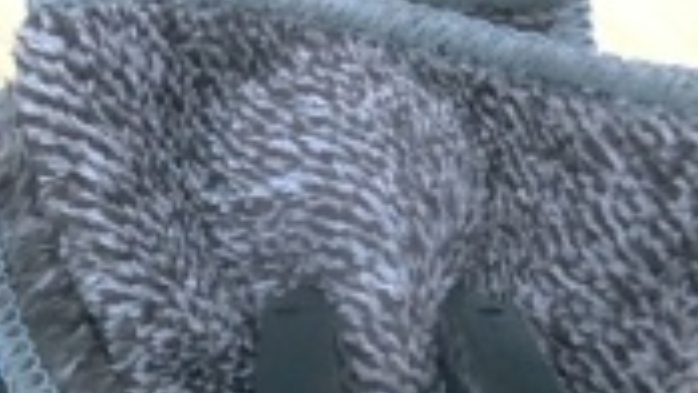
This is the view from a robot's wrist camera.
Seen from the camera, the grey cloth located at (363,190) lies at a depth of 9.1 centimeters.
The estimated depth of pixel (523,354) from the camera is 8.2 centimeters.
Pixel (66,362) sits 8.9 centimeters from the camera.
